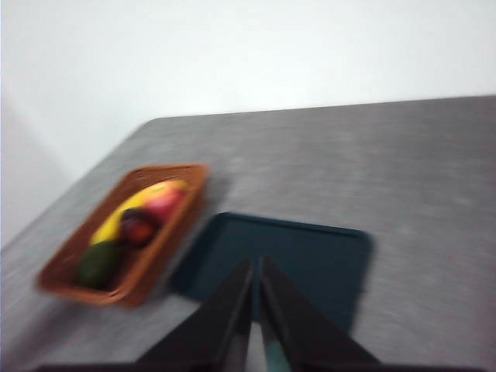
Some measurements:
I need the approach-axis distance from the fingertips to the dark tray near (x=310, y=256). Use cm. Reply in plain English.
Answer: Along the tool axis, the dark tray near (x=310, y=256) sits beyond the tool tip by 30.3 cm.
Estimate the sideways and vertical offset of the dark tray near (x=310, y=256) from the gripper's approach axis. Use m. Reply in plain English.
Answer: To center the dark tray near (x=310, y=256) on the tool axis, the gripper moves 0.076 m to the right and 0.191 m down.
